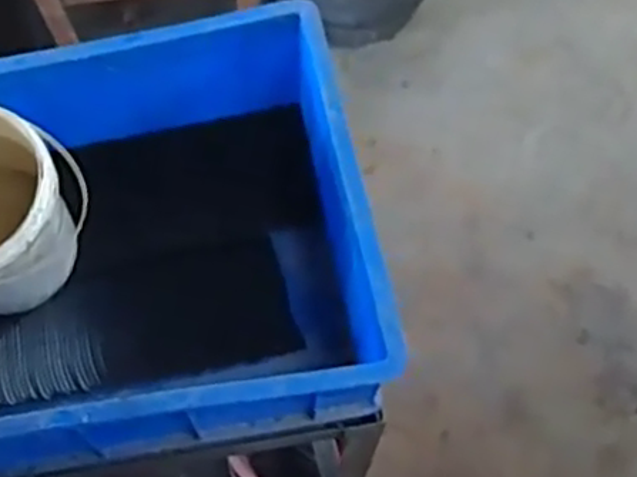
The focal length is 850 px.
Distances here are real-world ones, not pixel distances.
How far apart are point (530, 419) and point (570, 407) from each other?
0.072m

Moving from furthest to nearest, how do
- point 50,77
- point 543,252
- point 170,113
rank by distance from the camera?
point 543,252
point 170,113
point 50,77

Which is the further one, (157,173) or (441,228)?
(441,228)

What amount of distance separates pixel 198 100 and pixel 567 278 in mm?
945

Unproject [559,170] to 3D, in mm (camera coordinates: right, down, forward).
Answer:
(432, -118, 1598)

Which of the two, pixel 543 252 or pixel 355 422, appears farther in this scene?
pixel 543 252

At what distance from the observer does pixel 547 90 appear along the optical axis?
5.300 feet

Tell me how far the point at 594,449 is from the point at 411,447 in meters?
0.297

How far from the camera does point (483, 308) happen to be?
149.4 centimetres

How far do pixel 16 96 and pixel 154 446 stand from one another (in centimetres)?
32.5

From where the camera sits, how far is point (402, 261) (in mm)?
1550

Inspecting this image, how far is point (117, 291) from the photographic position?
0.817m

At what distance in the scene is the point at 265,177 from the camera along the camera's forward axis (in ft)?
2.767

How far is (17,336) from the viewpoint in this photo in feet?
2.579

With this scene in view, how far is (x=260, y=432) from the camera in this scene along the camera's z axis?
0.751 meters

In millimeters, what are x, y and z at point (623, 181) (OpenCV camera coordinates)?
(551, -97, 1611)

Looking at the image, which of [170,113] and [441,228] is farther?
[441,228]

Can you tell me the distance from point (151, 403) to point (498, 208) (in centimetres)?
104.9

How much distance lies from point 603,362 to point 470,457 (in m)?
0.279

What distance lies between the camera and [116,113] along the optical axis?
0.774 m

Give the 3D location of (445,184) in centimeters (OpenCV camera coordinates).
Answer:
(22.5, -9.3, 157.4)

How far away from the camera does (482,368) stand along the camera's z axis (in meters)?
1.455

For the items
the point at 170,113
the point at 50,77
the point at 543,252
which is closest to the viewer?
the point at 50,77
